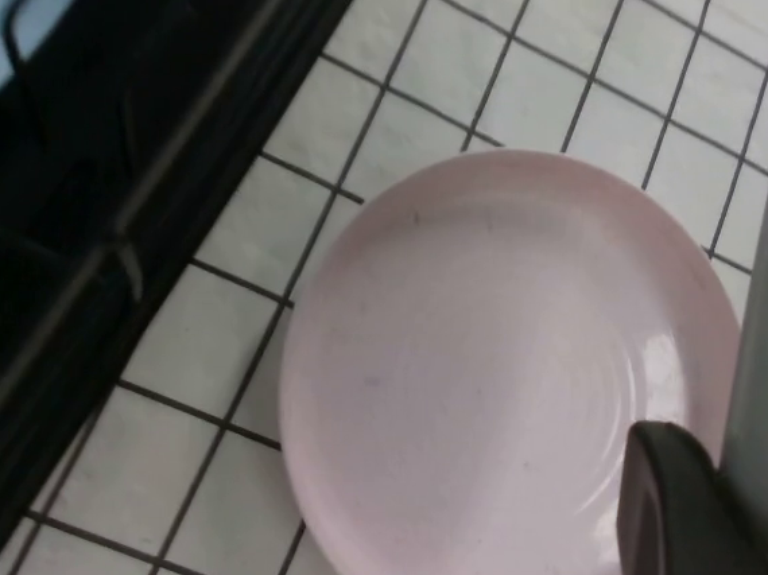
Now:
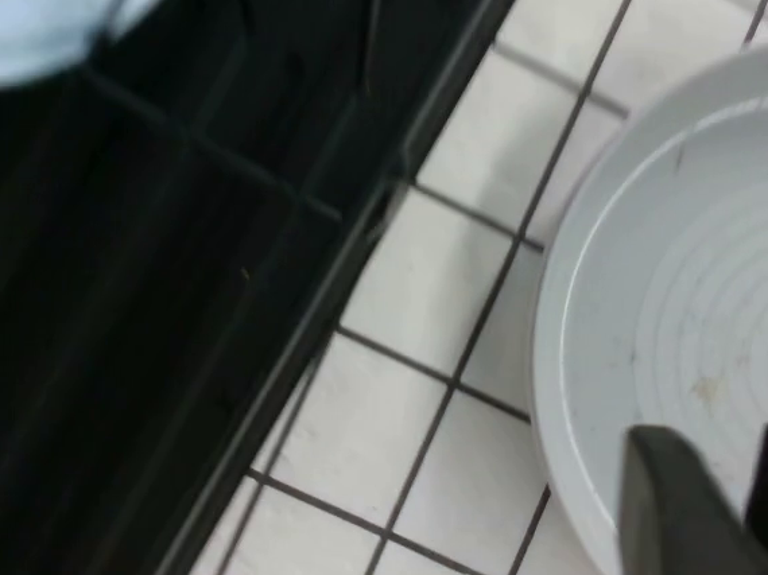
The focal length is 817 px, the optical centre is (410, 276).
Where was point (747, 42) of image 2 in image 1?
[463, 150]
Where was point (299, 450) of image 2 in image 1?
[76, 491]
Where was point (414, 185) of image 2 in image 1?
[192, 261]
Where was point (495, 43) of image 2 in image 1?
[261, 153]
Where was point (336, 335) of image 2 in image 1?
[116, 388]
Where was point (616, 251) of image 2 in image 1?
[360, 314]
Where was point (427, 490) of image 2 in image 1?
[197, 522]
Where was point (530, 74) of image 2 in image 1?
[291, 173]
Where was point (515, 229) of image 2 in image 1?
[280, 295]
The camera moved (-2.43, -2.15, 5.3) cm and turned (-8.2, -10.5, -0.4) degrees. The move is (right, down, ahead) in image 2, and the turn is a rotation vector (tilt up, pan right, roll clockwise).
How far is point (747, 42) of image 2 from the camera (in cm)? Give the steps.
Match in image 1: (463, 150)
Lens distortion: small
Without the rotation = (463, 150) rotated by (8.2, 10.5, 0.4) degrees = (623, 22)
Disparity in x = 623 − 747 = -124 px
Pixels from centre = 623 − 410 = 213 px
Depth = (focal length × move right − pixels from centre × move ahead) / disparity = (817 × (-2.43) − 213 × 5.3) / (-124) = (-1985.31 − 1128.9) / (-124) = -3114.21 / (-124) = 25.1 cm
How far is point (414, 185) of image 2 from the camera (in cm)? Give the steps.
Match in image 1: (192, 261)
Lens distortion: small
Without the rotation = (192, 261) rotated by (8.2, 10.5, 0.4) degrees = (346, 144)
Disparity in x = 346 − 414 = -68 px
Pixels from centre = 346 − 410 = -64 px
Depth = (focal length × move right − pixels from centre × move ahead) / disparity = (817 × (-2.43) − (-64) × 5.3) / (-68) = (-1985.31 − (-339.2)) / (-68) = -1646.11 / (-68) = 24.2 cm
